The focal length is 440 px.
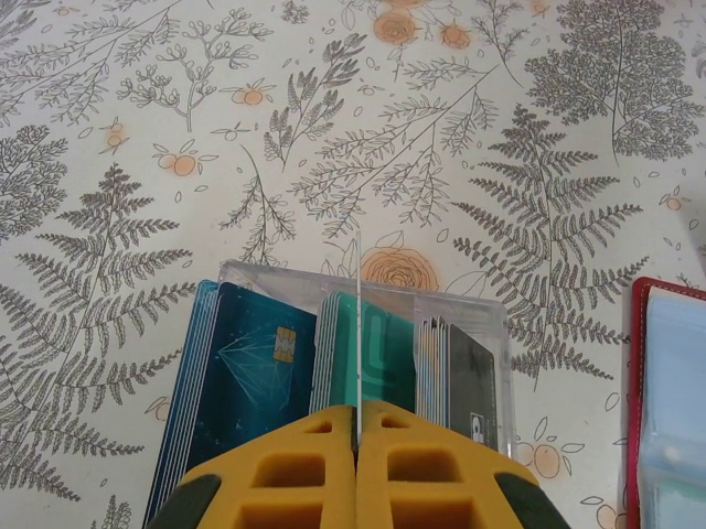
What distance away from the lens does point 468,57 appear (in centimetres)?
27.0

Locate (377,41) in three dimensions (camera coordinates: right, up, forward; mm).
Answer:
(19, 141, 273)

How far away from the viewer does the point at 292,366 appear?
0.144m

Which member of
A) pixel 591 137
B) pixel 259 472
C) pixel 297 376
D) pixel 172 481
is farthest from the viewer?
pixel 591 137

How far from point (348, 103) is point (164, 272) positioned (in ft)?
0.456

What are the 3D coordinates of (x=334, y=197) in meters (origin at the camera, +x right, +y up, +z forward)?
(-0.007, 0.035, 0.227)

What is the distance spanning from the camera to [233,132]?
0.241 m

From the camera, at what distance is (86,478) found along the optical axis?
0.173 metres

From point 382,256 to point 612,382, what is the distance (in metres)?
0.119

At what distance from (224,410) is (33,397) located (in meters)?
0.118

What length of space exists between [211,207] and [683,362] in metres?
0.232

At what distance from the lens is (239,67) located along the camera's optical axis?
0.854 feet

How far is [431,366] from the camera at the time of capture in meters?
0.140

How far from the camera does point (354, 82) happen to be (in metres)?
0.259

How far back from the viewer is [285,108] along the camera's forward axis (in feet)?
0.817

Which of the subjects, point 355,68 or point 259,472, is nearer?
point 259,472

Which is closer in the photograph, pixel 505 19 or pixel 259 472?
pixel 259 472
